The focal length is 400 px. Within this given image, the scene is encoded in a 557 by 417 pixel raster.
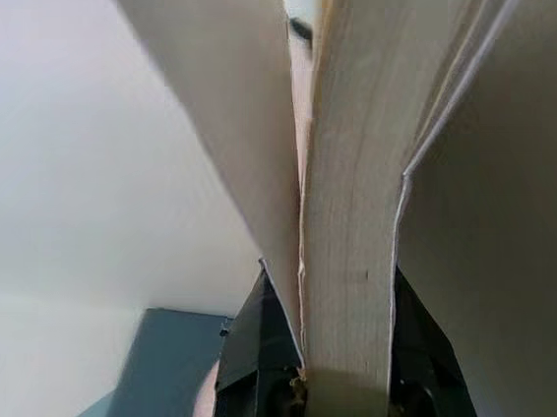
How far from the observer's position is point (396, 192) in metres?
0.06

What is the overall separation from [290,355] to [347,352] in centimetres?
1.1

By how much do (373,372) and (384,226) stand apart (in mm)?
25

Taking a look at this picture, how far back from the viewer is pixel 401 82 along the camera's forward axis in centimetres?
6.0

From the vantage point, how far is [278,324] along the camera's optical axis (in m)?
0.07

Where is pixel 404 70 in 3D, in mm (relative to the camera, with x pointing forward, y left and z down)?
(60, -19, -21)

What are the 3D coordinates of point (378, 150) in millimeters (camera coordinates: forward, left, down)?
(61, -15, -9)

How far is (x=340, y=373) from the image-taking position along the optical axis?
67 millimetres

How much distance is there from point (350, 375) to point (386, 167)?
35mm

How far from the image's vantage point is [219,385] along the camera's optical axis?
0.229ft

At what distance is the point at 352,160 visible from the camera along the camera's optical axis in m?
0.06

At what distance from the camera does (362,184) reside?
61 millimetres

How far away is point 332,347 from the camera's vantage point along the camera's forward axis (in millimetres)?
67

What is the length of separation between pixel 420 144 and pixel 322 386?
4.3cm

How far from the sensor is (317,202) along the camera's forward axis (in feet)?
0.20

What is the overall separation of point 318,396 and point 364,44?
0.06 metres

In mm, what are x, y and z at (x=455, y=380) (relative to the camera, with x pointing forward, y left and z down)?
(65, -29, 28)
